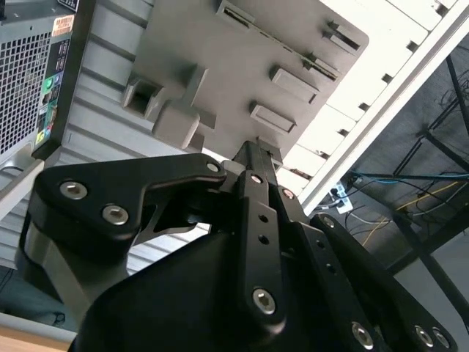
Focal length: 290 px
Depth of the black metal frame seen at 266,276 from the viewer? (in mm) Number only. 73
